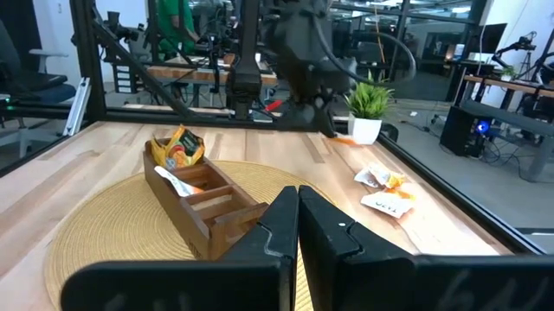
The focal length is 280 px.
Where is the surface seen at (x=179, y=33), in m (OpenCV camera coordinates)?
(-0.803, -1.015, 2.325)

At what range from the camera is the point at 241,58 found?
0.667 m

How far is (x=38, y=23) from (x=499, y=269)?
406.9 centimetres

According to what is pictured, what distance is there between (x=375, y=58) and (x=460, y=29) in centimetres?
133.4

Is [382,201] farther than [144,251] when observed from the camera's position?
Yes

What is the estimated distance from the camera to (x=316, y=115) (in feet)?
1.345

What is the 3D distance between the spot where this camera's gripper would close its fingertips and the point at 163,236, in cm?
27.7

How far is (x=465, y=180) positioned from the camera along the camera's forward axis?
2645 mm

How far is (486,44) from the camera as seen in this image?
3457mm

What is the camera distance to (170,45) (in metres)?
2.313

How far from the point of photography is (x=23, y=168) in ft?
1.508

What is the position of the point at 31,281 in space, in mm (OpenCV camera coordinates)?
(-226, 117, 258)

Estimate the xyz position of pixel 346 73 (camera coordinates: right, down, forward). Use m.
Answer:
(0.103, -0.120, 0.412)

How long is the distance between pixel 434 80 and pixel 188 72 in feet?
13.710

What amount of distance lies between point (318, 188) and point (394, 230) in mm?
136

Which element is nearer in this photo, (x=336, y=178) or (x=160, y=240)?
(x=160, y=240)

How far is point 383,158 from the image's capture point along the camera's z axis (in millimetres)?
633

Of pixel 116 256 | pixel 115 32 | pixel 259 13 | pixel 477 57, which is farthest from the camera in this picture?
pixel 477 57

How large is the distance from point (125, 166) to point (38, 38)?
3.346 meters

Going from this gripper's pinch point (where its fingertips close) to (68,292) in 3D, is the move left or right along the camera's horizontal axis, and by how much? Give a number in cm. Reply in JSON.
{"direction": "left", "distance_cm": 3.5}

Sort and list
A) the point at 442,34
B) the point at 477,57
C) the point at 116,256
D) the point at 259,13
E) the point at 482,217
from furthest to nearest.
the point at 442,34
the point at 477,57
the point at 259,13
the point at 482,217
the point at 116,256

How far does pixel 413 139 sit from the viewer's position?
12.041 ft

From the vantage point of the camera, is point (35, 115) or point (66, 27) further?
point (66, 27)

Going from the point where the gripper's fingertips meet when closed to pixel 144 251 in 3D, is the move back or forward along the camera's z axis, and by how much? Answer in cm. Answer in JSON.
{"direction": "forward", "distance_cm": 19.6}

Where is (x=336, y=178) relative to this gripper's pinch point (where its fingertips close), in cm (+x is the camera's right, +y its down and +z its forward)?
(10.0, 2.4, 41.1)

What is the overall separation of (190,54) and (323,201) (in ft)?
7.316

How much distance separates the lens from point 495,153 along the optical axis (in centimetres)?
316.2
